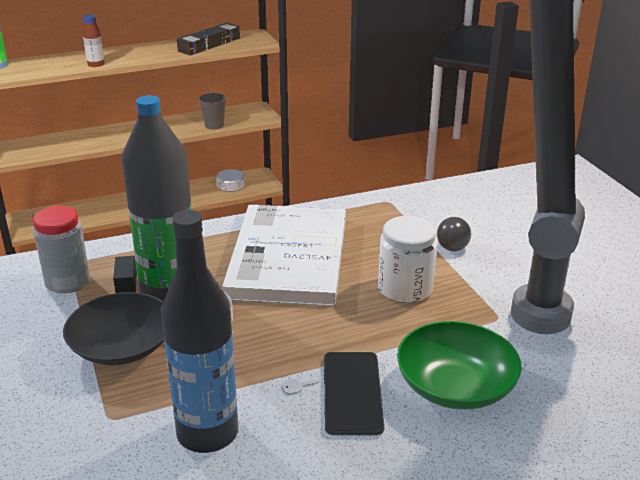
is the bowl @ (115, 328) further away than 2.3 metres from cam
No.
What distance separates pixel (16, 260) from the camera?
Roughly 1.32 metres.
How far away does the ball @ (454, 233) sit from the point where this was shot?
Roughly 1.31 metres.
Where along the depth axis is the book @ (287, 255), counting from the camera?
Roughly 1.29 metres.
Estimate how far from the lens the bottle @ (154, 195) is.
Roughly 1.11 metres.
